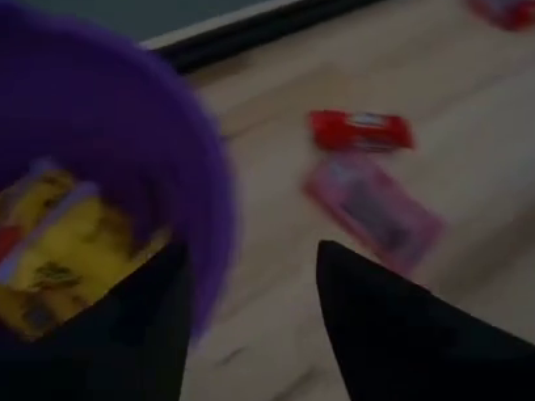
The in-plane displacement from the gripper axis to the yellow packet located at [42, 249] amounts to 10cm to the left and 5cm down.
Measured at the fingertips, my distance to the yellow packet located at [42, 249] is 14cm.
